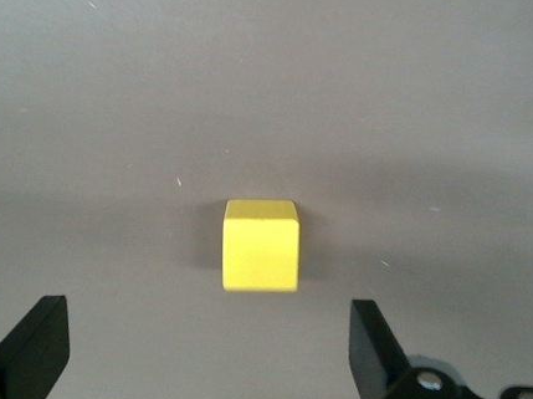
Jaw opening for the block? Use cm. 4.9
